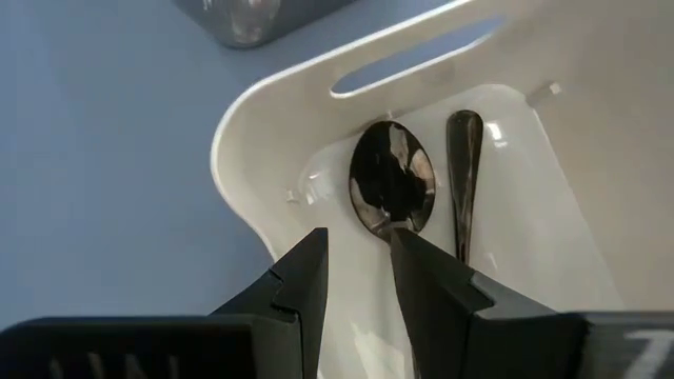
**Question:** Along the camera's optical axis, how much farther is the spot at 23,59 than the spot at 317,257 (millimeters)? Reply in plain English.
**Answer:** Relative to the camera, the spot at 23,59 is deeper than the spot at 317,257 by 102 mm.

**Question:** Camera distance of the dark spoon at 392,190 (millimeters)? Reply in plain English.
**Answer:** By my estimate, the dark spoon at 392,190 is 154 mm from the camera.

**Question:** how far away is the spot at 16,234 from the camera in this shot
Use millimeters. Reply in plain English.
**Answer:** In camera coordinates, the spot at 16,234 has a depth of 180 mm.

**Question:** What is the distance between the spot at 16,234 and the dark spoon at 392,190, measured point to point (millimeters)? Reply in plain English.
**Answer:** The distance separating the spot at 16,234 and the dark spoon at 392,190 is roughly 196 mm.

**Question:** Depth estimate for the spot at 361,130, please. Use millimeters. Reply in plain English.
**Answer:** The estimated depth of the spot at 361,130 from the camera is 164 mm.

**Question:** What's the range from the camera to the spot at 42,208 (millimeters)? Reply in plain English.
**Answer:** The range from the camera to the spot at 42,208 is 180 mm.

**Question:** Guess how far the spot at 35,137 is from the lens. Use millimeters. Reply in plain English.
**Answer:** The z-distance from the camera to the spot at 35,137 is 182 mm.

